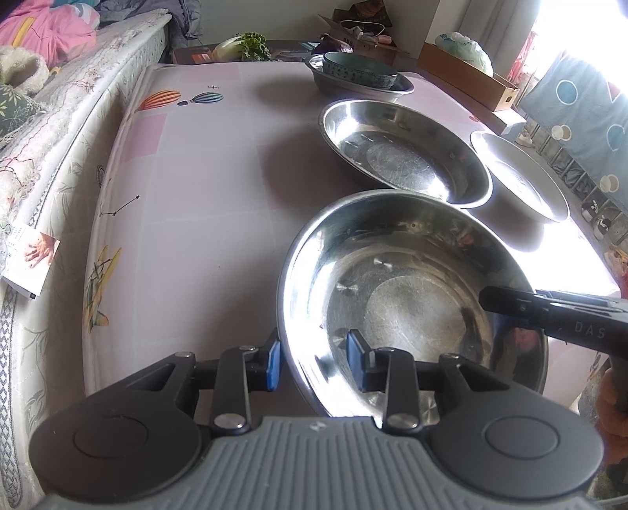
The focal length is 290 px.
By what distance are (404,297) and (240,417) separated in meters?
0.158

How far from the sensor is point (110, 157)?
26.8 cm

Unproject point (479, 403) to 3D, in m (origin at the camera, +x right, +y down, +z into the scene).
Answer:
(0.042, 0.035, 0.062)

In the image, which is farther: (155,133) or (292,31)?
(292,31)

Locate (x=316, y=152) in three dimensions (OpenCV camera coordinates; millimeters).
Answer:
(0, -121, 290)

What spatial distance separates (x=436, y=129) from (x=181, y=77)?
1.340ft

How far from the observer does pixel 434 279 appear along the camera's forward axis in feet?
0.684

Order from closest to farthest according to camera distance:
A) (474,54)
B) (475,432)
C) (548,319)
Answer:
(475,432) < (548,319) < (474,54)

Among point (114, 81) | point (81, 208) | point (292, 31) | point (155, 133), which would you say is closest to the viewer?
point (155, 133)

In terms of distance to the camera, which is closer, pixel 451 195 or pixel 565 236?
pixel 451 195

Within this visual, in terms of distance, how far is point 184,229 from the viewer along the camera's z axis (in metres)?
0.207

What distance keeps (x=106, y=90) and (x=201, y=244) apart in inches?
19.50

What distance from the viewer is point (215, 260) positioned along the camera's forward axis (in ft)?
0.645

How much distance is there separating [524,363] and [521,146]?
98.71 inches

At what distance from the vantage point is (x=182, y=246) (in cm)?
19.8

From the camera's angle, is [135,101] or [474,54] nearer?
[135,101]

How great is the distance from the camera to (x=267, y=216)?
228 millimetres

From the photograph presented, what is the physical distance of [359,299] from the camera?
0.189 meters

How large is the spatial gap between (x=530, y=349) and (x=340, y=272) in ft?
0.473

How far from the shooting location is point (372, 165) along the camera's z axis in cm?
28.9

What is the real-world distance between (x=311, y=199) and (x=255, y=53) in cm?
47.4

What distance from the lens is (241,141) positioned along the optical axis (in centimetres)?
28.1

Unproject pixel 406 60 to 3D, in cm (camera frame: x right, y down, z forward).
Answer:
(38.3, -88.7, 97.5)
